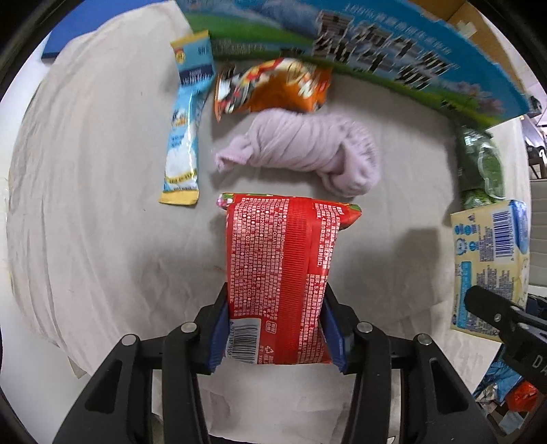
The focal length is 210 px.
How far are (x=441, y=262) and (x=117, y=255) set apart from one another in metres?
0.227

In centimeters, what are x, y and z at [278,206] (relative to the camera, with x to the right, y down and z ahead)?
(0.2, -1.0, 8.5)

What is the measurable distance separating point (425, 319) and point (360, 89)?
0.168 m

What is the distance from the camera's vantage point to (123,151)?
11.3 cm

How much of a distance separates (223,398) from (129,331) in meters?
0.088

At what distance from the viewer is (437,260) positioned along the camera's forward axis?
0.369ft

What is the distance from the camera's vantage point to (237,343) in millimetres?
93

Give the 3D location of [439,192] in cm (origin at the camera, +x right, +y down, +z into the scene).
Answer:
(11.4, -2.7, 11.0)

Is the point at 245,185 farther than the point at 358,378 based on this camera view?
Yes

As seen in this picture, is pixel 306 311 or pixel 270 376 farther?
pixel 270 376

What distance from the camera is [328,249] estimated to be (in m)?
0.085

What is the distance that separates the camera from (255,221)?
0.275 ft

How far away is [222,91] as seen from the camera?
10.7 centimetres

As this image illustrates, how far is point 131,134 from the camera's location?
0.112 metres

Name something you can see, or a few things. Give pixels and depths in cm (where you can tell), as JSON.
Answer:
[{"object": "cloth-covered table", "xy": [102, 205], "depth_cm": 11.4}, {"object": "blue-and-green printed cardboard box", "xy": [393, 57]}, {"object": "rolled lilac cloth", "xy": [304, 150], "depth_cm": 9.9}, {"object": "red tissue pack", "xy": [280, 273], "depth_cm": 8.6}, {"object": "light-blue sachet", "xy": [186, 123], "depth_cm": 11.0}, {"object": "Vinda pack", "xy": [488, 262]}]

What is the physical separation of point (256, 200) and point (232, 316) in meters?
0.054

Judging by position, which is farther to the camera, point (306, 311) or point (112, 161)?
point (112, 161)

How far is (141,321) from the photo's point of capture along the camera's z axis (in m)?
0.117
